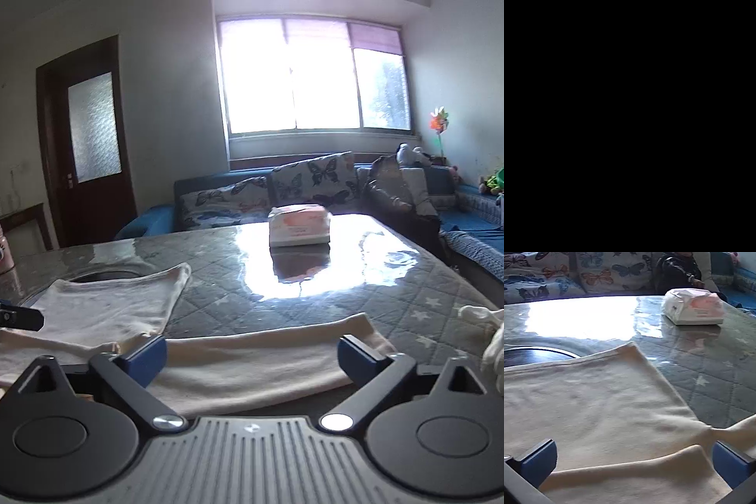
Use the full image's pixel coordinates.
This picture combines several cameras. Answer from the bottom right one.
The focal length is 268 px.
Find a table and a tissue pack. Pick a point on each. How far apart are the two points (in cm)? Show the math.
Table: at (741, 356), depth ≈ 46.4 cm
Tissue pack: at (693, 306), depth ≈ 53.4 cm
Difference across the image ≈ 13.3 cm
Depth difference = 53.4 - 46.4 = 7.0 cm
Straight-line distance = √(difference across the image² + depth difference²) = √(13.3² + 7.0²) = 15.0 cm
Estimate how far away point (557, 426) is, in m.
0.271
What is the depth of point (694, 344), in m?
0.476
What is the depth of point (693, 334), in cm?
51.4
